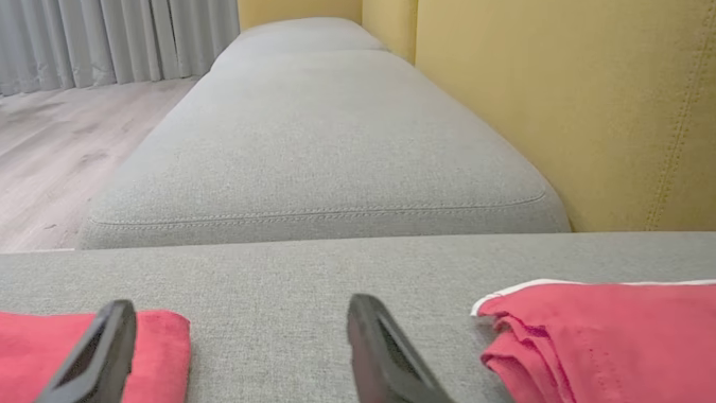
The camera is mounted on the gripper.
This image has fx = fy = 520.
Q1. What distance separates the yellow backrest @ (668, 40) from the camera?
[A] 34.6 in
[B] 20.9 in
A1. [B]

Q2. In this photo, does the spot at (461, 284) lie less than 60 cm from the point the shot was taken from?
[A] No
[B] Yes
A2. [B]

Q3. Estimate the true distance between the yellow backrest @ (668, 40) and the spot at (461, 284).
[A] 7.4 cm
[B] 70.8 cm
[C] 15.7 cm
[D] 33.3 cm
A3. [D]

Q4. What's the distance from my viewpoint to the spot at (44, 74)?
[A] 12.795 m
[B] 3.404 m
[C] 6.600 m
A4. [B]

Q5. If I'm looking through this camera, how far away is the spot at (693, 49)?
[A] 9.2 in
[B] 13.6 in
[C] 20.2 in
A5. [C]

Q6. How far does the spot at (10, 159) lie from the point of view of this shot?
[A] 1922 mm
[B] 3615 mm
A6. [A]

